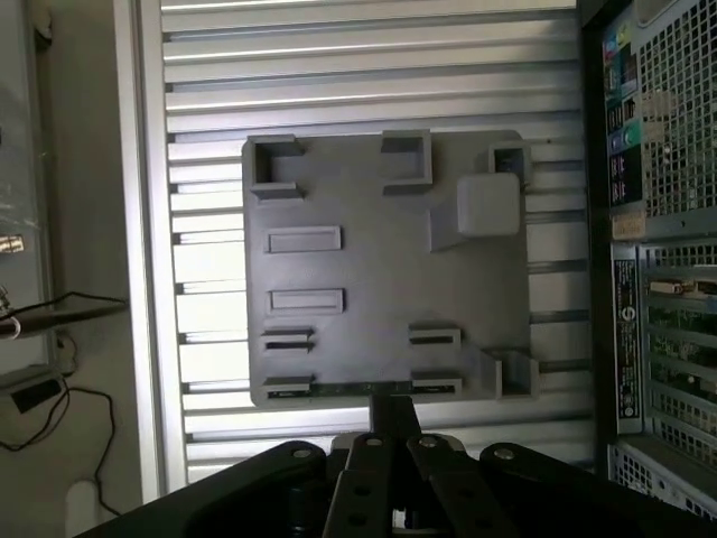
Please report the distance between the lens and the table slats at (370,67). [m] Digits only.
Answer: 0.348
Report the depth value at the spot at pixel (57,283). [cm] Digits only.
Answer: 119.7
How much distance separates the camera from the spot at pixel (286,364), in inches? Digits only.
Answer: 13.4
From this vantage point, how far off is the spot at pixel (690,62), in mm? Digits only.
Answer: 242
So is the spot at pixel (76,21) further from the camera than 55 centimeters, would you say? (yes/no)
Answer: yes
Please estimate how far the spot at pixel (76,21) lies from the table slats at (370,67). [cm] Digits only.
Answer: 126.4
